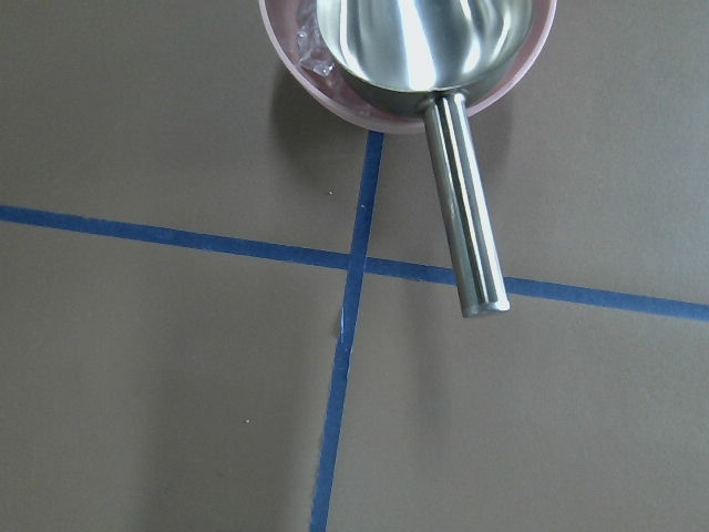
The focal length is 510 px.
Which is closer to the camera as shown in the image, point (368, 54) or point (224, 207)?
point (368, 54)

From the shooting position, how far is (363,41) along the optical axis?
23.5 cm

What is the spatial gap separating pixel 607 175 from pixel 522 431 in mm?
166

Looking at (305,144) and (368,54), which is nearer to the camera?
(368,54)

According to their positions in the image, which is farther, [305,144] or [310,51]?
[305,144]

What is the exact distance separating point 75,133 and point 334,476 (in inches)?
10.43

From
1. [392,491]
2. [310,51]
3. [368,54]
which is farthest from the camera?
[392,491]

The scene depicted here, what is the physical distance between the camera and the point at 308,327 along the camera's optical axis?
31.2cm

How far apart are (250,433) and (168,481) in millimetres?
57

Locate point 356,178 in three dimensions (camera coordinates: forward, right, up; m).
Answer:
(0.319, 0.000, 0.053)

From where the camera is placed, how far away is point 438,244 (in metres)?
0.316

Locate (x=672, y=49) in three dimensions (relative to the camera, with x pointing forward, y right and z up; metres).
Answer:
(0.323, 0.201, 0.136)

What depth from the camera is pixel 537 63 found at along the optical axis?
323mm

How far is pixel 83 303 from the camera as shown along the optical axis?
12.36 inches

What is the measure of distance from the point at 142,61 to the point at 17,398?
222 mm

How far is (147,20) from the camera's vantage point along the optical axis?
1.067 ft

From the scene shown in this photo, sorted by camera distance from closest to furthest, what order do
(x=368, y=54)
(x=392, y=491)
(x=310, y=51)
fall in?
(x=368, y=54) → (x=310, y=51) → (x=392, y=491)

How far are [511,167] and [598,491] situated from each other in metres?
0.202

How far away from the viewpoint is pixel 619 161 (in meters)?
0.318

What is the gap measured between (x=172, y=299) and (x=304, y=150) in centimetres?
12.3

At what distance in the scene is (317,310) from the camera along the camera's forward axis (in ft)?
1.027

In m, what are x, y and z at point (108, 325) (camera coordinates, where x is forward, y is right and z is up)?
(0.313, -0.152, -0.037)

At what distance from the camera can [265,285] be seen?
31.4 centimetres
